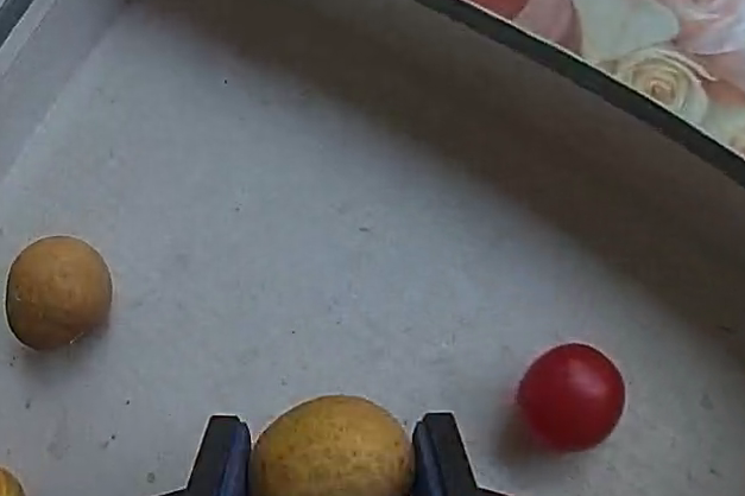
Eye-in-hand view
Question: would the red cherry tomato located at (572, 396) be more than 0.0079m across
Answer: yes

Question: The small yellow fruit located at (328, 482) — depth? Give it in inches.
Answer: 4.3in or so.

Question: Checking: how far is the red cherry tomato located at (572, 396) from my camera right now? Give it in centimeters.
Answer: About 12.2cm from the camera.

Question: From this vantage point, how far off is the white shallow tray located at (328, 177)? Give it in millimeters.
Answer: Looks like 166mm.

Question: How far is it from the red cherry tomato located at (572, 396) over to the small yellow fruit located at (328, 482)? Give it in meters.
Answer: 0.046m or so.

